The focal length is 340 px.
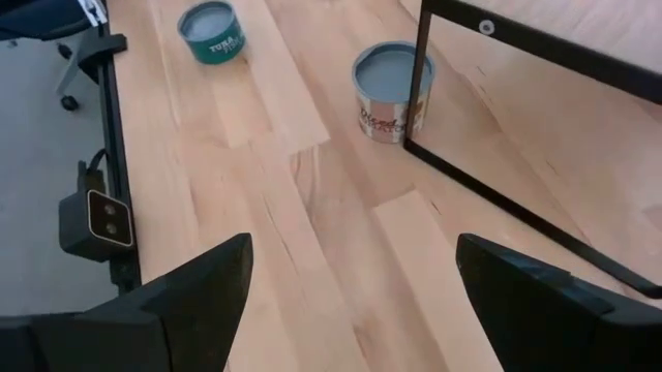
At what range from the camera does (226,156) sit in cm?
31.8

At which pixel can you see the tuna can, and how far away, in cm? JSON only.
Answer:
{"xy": [212, 32], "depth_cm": 35.3}

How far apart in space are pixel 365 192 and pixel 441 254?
77mm

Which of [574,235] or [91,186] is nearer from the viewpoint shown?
[574,235]

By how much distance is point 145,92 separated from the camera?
37.0 centimetres

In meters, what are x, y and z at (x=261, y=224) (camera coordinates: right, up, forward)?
(-0.057, -0.031, 0.283)

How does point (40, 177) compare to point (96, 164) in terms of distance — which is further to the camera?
point (40, 177)

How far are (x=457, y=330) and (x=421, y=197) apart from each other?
0.331 feet

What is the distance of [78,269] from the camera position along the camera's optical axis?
1182mm

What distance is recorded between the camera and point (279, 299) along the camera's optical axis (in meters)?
0.25

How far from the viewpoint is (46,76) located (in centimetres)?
165.8

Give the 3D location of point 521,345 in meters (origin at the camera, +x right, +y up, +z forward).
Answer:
(0.046, -0.037, 0.078)

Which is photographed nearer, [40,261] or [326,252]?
[326,252]

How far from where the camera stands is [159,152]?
331 mm

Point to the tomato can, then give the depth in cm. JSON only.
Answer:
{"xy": [392, 91], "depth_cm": 25.8}

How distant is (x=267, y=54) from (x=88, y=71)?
22.9cm

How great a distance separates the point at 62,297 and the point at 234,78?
1.24m

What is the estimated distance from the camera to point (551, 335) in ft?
0.23

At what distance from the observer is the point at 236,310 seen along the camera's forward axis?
9.0 centimetres
